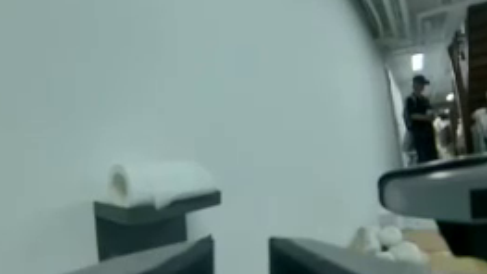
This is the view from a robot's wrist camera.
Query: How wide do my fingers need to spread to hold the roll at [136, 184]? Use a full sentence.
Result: The real width of the roll at [136, 184] is roughly 2.4in.
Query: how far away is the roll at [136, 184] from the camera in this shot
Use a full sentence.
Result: In camera coordinates, the roll at [136, 184] has a depth of 12.5in.
